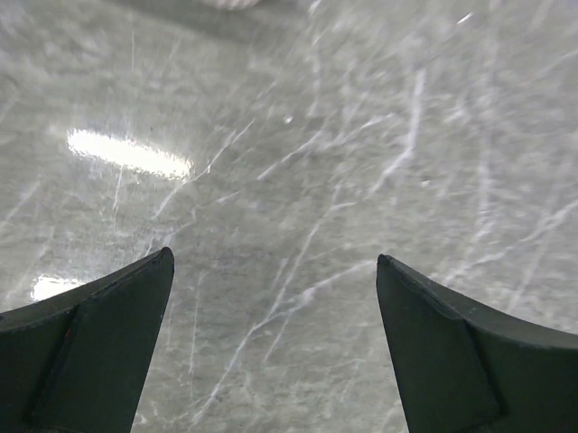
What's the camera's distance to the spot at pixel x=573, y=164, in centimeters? Maybe 48.2 centimeters.
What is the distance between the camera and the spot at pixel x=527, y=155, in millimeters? Maybe 455 millimeters.
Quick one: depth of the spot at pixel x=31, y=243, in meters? Close to 0.290 meters.
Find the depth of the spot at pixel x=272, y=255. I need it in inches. About 14.0 inches from the camera.
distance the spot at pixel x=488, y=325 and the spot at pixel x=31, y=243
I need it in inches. Around 13.1 inches, point to point.
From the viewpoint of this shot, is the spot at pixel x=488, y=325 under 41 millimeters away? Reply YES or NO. NO
